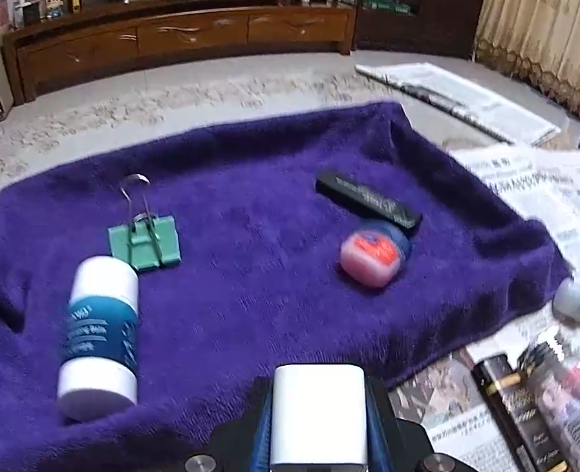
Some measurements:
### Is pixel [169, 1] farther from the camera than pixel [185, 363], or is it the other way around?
pixel [169, 1]

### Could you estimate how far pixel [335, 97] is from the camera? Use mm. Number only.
462

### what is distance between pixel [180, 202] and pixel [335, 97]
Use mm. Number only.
270

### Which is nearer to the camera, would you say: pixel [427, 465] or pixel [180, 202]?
pixel [427, 465]

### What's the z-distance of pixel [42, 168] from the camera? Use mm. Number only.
327

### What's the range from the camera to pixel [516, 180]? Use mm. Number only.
349

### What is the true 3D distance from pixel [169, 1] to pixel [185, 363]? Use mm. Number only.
1955

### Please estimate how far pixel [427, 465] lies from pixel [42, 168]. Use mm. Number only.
389

